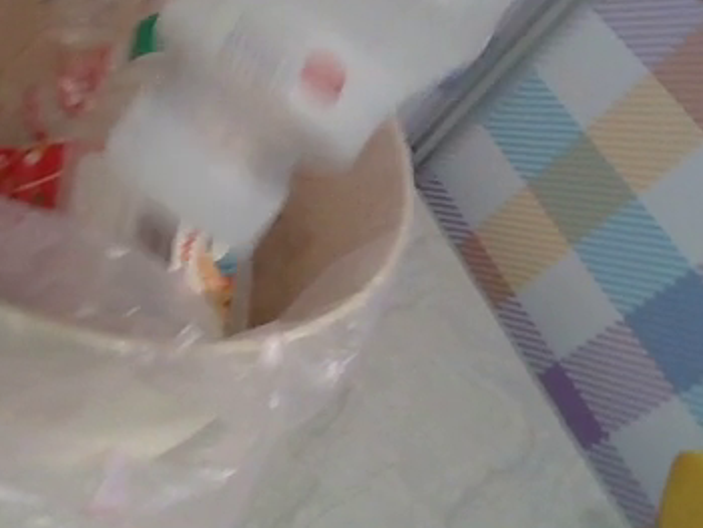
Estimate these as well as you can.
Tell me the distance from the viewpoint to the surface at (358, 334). Roughly 248 millimetres
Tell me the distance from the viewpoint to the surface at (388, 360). Roughly 706 millimetres
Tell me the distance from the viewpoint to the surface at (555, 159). Roughly 872 millimetres
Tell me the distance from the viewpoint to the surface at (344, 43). Roughly 153 millimetres
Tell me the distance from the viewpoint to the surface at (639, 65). Roughly 804 millimetres
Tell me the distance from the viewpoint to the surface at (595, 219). Roughly 848 millimetres
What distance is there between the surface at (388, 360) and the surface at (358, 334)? Roughly 463 millimetres
